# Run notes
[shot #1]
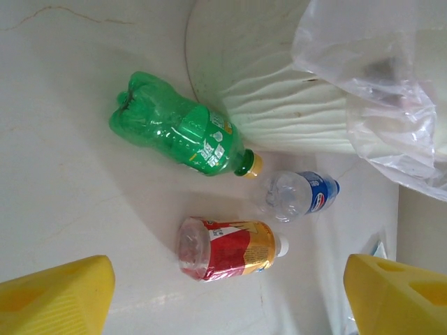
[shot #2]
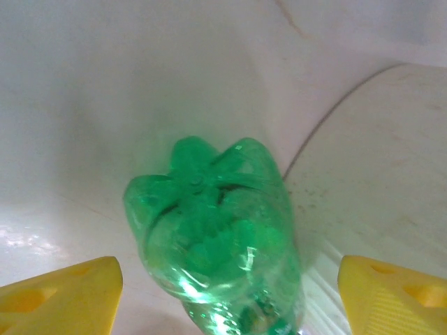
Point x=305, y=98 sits 15.1 centimetres from the camera.
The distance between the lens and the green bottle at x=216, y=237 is 8.6 centimetres.
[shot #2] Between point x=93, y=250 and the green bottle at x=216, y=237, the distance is 6.8 centimetres.
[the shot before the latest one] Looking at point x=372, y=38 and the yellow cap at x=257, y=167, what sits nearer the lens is point x=372, y=38.
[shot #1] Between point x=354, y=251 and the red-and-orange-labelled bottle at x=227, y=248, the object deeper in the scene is point x=354, y=251.
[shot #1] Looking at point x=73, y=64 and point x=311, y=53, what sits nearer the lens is point x=311, y=53.
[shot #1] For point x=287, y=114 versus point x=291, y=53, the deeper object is point x=287, y=114.
